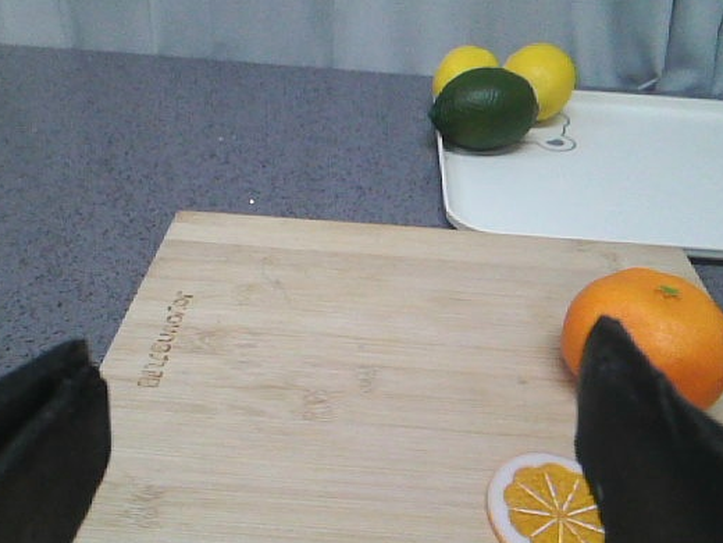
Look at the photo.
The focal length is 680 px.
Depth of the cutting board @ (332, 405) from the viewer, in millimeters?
321 mm.
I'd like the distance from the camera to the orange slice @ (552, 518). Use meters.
0.276 m.
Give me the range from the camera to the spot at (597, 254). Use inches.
17.0 in.
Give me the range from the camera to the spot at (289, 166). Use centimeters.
53.6 cm.
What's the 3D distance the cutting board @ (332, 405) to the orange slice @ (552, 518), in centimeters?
10.6 cm.
